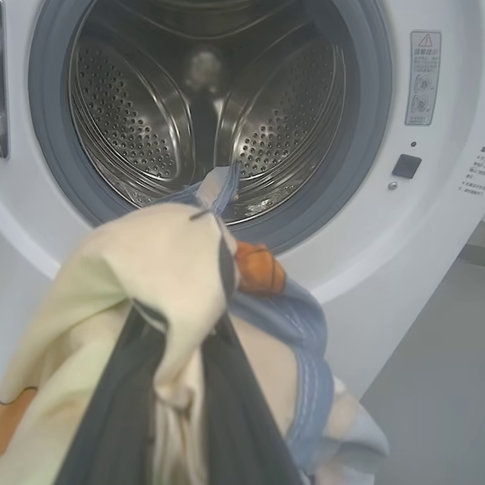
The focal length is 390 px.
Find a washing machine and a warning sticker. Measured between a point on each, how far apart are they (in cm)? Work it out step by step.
Washing machine: at (34, 97), depth ≈ 36.7 cm
Warning sticker: at (424, 37), depth ≈ 33.2 cm
Offset in the image plane ≈ 35.0 cm
Depth offset = 36.7 - 33.2 = 3.5 cm
Distance = √(offset in the image plane² + depth offset²) = √(35.0² + 3.5²) = 35.2 cm
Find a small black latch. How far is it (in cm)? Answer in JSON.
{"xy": [406, 166], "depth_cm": 39.0}
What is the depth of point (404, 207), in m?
0.41
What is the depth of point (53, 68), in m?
0.35
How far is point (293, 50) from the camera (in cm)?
43.5
